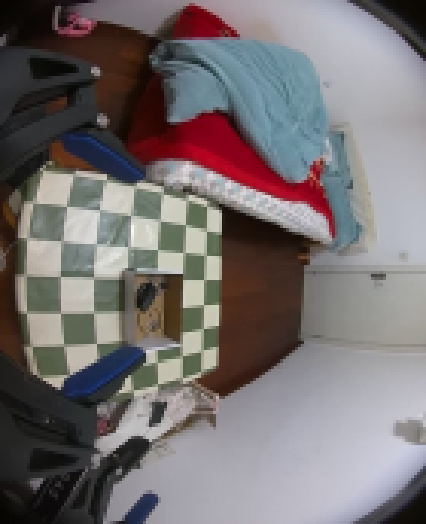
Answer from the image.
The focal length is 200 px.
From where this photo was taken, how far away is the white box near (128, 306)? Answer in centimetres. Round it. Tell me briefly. About 40 centimetres.
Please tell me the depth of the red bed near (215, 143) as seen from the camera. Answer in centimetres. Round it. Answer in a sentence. The camera is 55 centimetres from the red bed near (215, 143).
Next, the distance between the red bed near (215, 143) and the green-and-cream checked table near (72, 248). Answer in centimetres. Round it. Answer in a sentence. The distance is about 50 centimetres.
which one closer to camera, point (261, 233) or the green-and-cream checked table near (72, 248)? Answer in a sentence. The green-and-cream checked table near (72, 248) is closer.
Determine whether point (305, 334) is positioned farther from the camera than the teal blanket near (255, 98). yes
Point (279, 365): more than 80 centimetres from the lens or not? yes
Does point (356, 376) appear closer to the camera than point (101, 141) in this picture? no
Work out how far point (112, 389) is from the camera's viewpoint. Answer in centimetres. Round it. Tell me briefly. 7 centimetres.
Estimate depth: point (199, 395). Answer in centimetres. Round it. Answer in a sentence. It's 81 centimetres away.
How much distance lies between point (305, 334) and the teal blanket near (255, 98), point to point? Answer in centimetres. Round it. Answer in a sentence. I get 239 centimetres.
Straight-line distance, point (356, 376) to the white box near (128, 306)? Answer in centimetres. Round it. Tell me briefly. Estimated: 182 centimetres.
